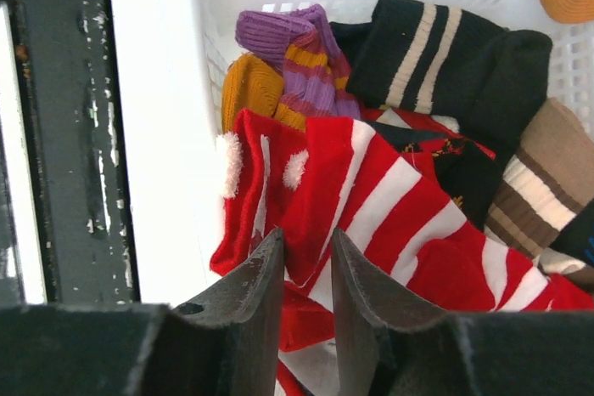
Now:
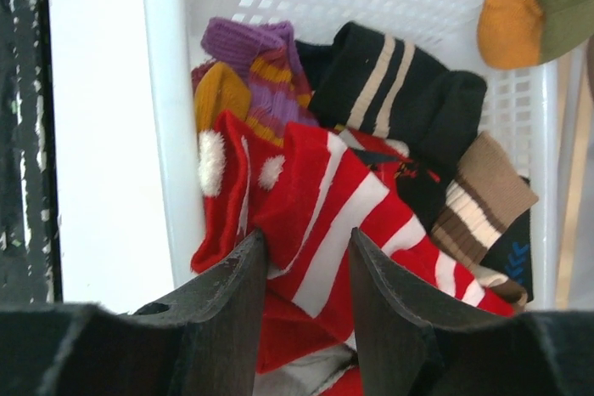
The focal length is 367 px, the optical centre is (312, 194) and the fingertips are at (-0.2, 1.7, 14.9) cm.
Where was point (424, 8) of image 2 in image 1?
out of view
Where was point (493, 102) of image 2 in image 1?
[568, 62]
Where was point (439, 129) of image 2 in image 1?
[491, 100]
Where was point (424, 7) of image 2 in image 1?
out of view
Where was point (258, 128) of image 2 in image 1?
[288, 115]
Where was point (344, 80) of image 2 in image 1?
[379, 57]
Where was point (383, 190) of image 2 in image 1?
[414, 176]
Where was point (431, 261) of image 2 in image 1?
[475, 249]
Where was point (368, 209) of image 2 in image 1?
[396, 198]
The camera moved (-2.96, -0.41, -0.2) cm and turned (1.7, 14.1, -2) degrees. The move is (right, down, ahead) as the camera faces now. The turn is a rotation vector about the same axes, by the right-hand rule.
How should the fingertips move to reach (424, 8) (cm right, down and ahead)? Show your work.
Same point in image 1: out of view, so can't triangulate
Estimated depth ≈ 22.4 cm
Right of the camera = (x - centre x) * depth / focal length = (424 - 312) * 22.4 / 367 = 6.8 cm
Down from the camera = (y - centre y) * depth / focal length = (8 - 194) * 22.4 / 367 = -11.4 cm
From the fingertips = (right, down, depth) - fingertips = (6.8, -11.4, 22.4) - (-0.2, 1.7, 14.9) = (7.0, -13.1, 7.5) cm
Between the fingers? no
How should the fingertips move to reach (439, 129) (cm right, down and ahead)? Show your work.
Same point in image 1: (491, 100)
Lens distortion: small
Without the rotation = (491, 100) rotated by (-1.7, -14.1, 2) degrees = (391, 123)
Shift in x = 391 - 439 = -48 px
Pixels from centre = 391 - 312 = 79 px
Depth = (focal length * move right - pixels from centre * move ahead) / shift = (367 * (-2.96) - 79 * (-0.2)) / (-48) = (-1086.32 - (-15.8)) / (-48) = -1070.52 / (-48) = 22.3 cm
Right of the camera = (x - centre x) * depth / focal length = (439 - 312) * 22.3 / 367 = 7.7 cm
Down from the camera = (y - centre y) * depth / focal length = (129 - 194) * 22.3 / 367 = -3.9 cm
From the fingertips = (right, down, depth) - fingertips = (7.7, -3.9, 22.3) - (-0.2, 1.7, 14.9) = (7.9, -5.6, 7.4) cm
Between the fingers? no
